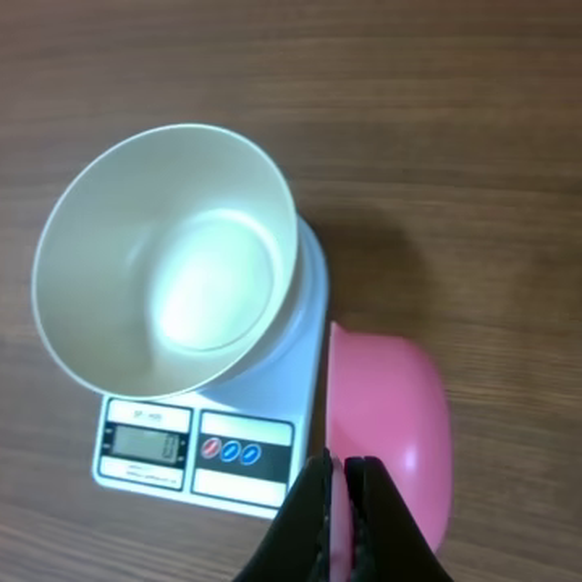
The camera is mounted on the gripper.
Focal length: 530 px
In a list sorted by increasing x-coordinate, would an object exactly at the image centre come after or before the display?

after

In a selfie-style mirrored version of this photo, is the display on the left side?

no

